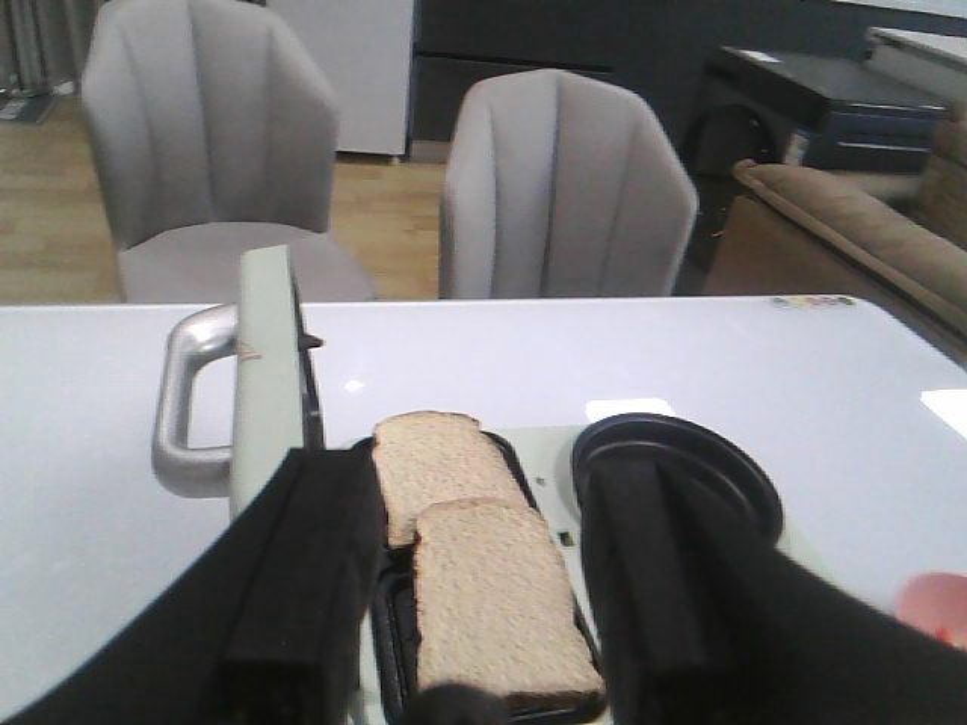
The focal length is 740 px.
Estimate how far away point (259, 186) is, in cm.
164.9
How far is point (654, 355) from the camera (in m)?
0.879
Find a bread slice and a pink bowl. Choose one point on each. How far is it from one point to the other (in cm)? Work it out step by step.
Bread slice: pixel (494, 600), depth: about 46.1 cm
Pink bowl: pixel (931, 603), depth: about 56.1 cm
Gap across the image: about 33.2 cm
Depth gap = 56.1 - 46.1 = 10.0 cm
Distance = sqrt(gap across the image^2 + depth gap^2) = sqrt(33.2^2 + 10.0^2) = 34.7 cm
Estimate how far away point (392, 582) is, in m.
0.490
